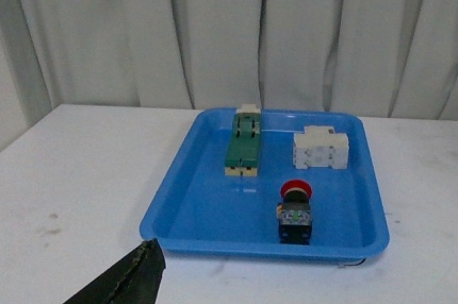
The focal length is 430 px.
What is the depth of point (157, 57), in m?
0.682
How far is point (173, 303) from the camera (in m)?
0.399
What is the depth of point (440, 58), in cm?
67.5
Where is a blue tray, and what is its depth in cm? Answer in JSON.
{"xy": [216, 203], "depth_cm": 52.6}
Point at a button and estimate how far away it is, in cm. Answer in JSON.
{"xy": [295, 210], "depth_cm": 46.6}
